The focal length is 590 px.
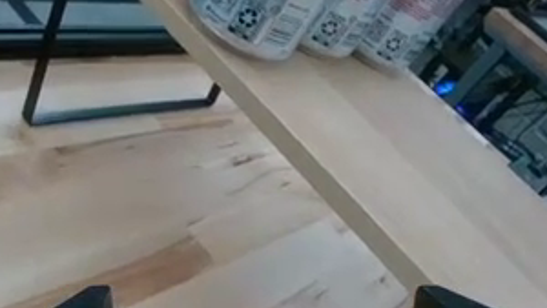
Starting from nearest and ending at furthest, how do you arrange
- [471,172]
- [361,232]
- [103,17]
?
1. [361,232]
2. [471,172]
3. [103,17]

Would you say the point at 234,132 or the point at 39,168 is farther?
the point at 234,132

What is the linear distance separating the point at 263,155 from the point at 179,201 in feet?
0.448

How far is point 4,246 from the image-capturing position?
12.84 inches

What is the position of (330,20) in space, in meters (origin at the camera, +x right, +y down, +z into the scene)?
(0.030, -0.073, 0.339)

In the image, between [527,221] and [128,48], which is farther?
[128,48]

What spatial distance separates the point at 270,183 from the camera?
0.529 meters

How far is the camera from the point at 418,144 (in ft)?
1.177

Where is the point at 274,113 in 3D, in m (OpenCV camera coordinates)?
(0.000, -0.019, 0.289)

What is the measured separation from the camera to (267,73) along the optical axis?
0.315 m

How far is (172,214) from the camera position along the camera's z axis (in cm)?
42.7

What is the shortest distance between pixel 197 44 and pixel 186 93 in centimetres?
26.3

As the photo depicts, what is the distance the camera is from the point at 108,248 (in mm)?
370

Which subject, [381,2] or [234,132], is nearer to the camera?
[381,2]

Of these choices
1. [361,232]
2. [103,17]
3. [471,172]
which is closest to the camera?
[361,232]

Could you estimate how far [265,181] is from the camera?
1.731 feet

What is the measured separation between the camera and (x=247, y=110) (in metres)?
0.296

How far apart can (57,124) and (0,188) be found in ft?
0.285

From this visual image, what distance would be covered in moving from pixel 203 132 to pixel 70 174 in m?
0.158

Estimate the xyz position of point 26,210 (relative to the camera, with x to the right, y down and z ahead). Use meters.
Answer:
(-0.156, 0.035, 0.356)

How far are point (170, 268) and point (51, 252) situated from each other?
0.080 metres

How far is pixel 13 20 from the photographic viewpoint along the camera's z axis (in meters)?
0.470

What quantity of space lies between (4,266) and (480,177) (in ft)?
0.939
